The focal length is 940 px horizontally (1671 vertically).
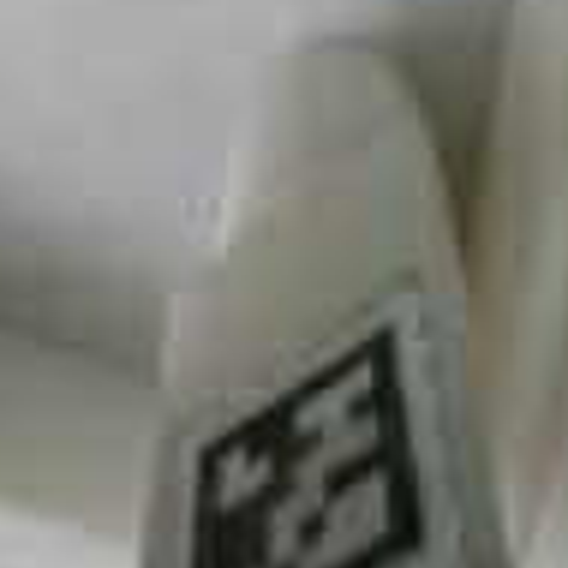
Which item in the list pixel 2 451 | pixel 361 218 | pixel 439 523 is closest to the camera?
pixel 439 523

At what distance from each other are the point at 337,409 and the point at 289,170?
0.113 ft

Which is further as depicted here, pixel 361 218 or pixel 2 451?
pixel 2 451

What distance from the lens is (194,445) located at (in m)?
0.09

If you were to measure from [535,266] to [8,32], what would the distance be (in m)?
0.07

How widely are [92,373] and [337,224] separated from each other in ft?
0.16

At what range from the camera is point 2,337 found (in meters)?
0.14

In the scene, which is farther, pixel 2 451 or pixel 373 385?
pixel 2 451

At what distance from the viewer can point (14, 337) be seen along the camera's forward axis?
0.455ft

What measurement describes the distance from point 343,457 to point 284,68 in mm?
55

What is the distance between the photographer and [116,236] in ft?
0.45

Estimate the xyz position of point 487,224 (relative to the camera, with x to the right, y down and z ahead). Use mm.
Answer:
(28, -5, 128)

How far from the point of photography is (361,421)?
0.273 ft

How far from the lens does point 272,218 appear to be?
111 mm

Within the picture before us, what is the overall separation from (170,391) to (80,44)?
0.04m

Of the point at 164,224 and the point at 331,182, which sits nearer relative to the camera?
the point at 331,182

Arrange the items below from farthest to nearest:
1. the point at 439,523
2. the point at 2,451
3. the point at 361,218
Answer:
the point at 2,451
the point at 361,218
the point at 439,523

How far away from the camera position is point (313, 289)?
98mm

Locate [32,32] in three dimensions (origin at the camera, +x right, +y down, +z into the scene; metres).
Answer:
(-0.034, -0.019, 0.130)

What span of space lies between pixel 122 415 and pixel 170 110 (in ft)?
0.08

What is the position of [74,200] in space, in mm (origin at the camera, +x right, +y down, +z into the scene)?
(-30, -7, 136)

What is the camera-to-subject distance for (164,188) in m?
0.14

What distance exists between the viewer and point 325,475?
0.265ft
